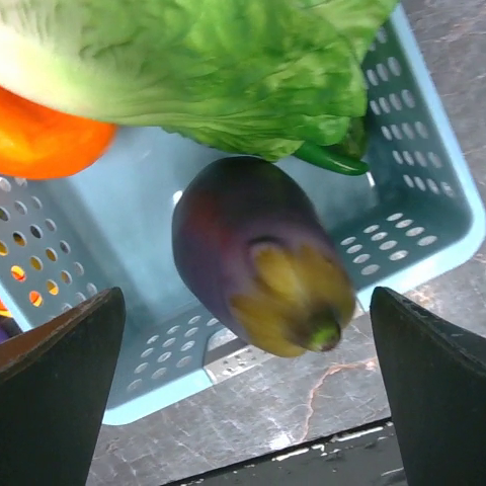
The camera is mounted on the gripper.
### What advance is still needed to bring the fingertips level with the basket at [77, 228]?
About 10.2 centimetres

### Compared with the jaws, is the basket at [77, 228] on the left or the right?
Left

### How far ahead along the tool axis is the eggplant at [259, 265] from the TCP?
About 0.6 centimetres

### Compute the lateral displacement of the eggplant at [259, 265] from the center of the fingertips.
Right by 0.4 centimetres

